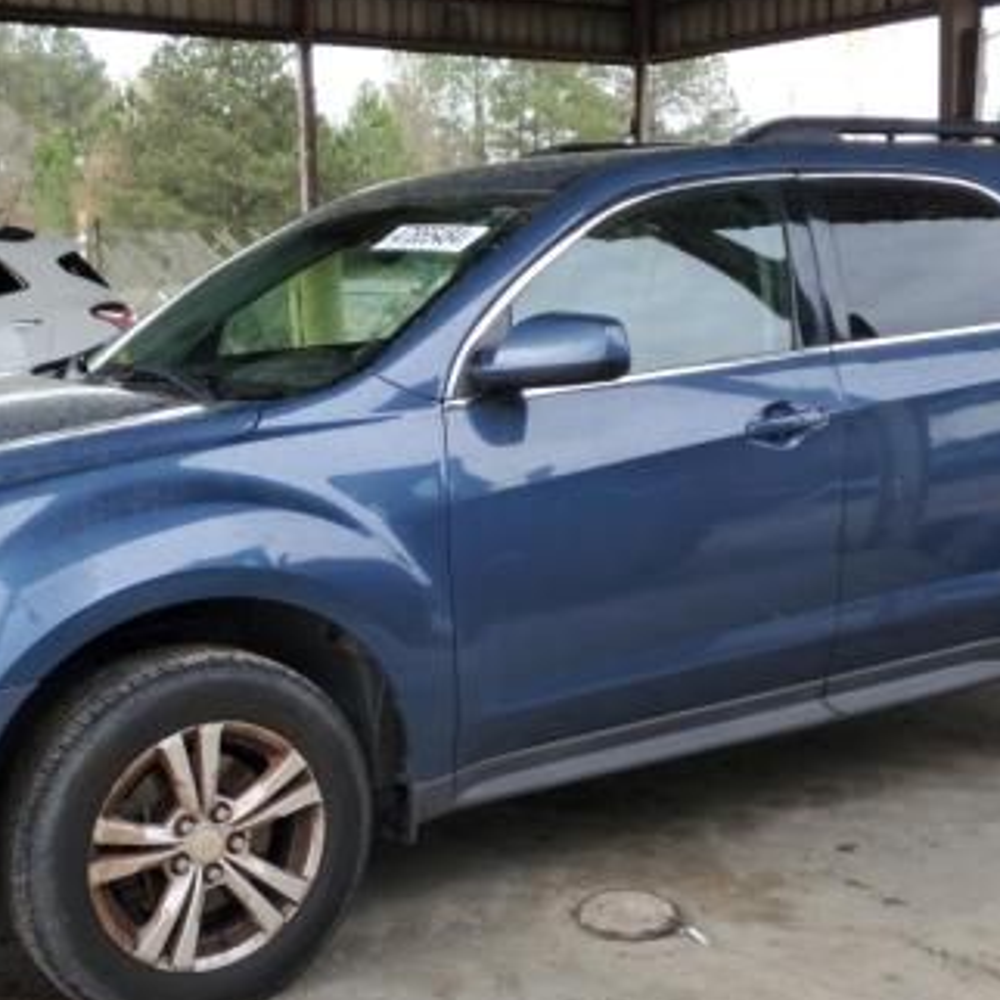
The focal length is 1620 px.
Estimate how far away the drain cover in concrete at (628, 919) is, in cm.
372.9
